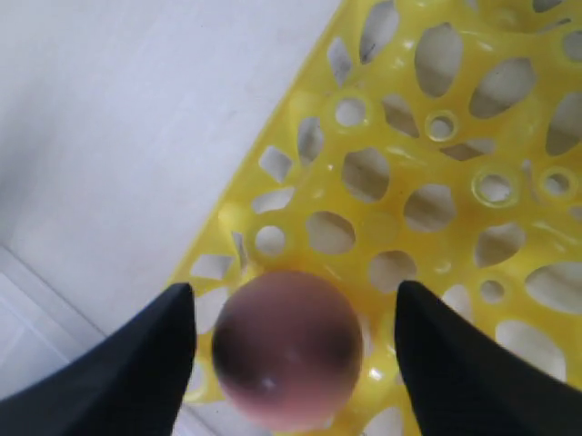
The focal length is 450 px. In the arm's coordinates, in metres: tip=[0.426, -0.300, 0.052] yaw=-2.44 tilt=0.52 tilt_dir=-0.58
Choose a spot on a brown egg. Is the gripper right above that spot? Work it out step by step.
Brown egg: at (287, 336)
Spot straight below the gripper: (295, 316)
Error right in the image ≈ 0.000 m
Error up in the image ≈ -0.004 m
Image right, in the arm's axes = (cos(yaw), sin(yaw)) = (cos(-2.44), sin(-2.44)) = (-0.764, -0.645)
Image up, in the arm's axes = (-sin(yaw), cos(yaw)) = (0.645, -0.764)
Move = error right × image right + error up × image up = 0.000 × (-0.764, -0.645) + (-0.004) × (0.645, -0.764) = (-0.003, 0.003) m
New position = tip + move = (0.426, -0.300) + (-0.003, 0.003) = (0.423, -0.297) m
Length of the move = √((-0.003)² + 0.003²) = 0.004 m
Lined up (within 0.02 m)? 0.004 < 0.02, so yes
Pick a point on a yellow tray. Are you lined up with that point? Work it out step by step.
Yellow tray: at (416, 154)
Spot straight below the gripper: (295, 316)
Error right in the image ≈ 0.036 m
Error up in the image ≈ 0.048 m
Image right, in the arm's axes = (cos(yaw), sin(yaw)) = (cos(-2.44), sin(-2.44)) = (-0.764, -0.645)
Image up, in the arm's axes = (-sin(yaw), cos(yaw)) = (0.645, -0.764)
Move = error right × image right + error up × image up = 0.036 × (-0.764, -0.645) + 0.048 × (0.645, -0.764) = (0.003, -0.060) m
New position = tip + move = (0.426, -0.300) + (0.003, -0.060) = (0.429, -0.360) m
Length of the move = √(0.003² + (-0.060)²) = 0.060 m
Lined up (within 0.02 m)? 0.060 ≥ 0.02, so no
